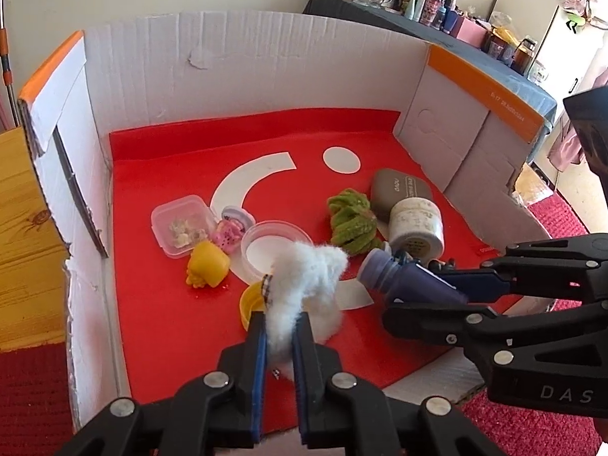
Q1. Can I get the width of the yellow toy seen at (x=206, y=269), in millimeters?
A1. 21 millimeters

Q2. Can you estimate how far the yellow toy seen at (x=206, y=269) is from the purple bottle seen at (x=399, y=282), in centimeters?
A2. 9.6 centimeters

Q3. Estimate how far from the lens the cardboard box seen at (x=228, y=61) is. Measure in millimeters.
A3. 185 millimeters

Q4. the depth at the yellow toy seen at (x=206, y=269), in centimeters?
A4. 15.0 centimeters

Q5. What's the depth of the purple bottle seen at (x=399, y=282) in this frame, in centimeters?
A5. 14.3 centimeters

